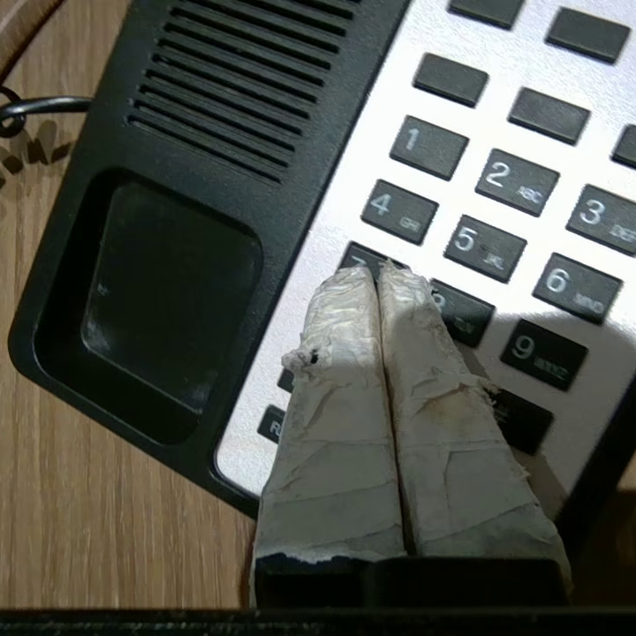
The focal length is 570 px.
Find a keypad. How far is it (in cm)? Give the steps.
Pixel: (518, 204)
Endpoints: (484, 169), (549, 195)
Apparent size = √((549 - 484)² + (195 - 169)²) = 70 px
Real size ≈ 1.5 cm
Depth = focal length × real size / apparent size = 570 × 1.5 / 70 = 12.2 cm
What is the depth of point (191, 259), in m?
0.150
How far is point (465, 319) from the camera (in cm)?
12.4
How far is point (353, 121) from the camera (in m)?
0.130
